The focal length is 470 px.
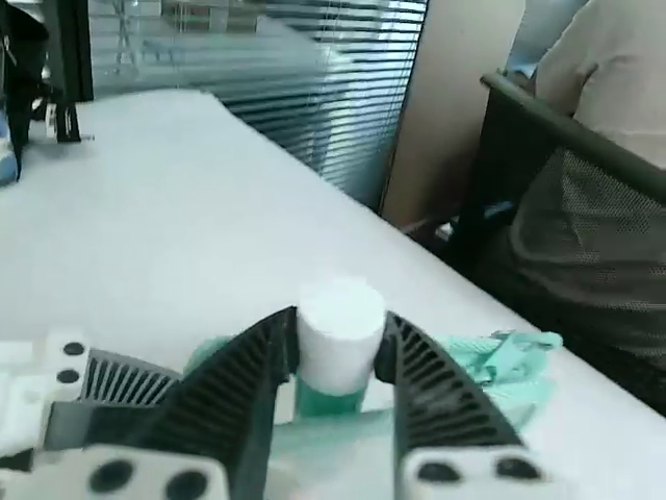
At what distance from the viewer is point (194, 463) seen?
0.079 m

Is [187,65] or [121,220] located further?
[187,65]

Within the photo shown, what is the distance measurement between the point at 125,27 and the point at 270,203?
346mm

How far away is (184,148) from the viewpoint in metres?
0.583

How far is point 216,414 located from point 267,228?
16.19 inches

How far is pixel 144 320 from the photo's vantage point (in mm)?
374

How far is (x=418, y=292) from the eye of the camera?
1.557ft

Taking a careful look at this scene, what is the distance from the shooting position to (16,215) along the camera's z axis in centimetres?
42.5

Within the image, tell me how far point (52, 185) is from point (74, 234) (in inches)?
3.10

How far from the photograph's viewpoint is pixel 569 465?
0.360 meters

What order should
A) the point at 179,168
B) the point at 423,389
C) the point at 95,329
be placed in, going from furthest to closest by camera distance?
the point at 179,168 → the point at 95,329 → the point at 423,389

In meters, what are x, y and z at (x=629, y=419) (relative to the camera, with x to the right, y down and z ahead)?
(0.261, 0.152, 0.409)

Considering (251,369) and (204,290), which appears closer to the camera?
(251,369)

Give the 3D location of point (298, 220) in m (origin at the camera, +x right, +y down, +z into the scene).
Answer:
(-0.032, -0.025, 0.521)

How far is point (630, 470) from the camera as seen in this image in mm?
369

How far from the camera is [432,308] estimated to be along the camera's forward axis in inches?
18.13

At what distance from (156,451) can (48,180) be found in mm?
475
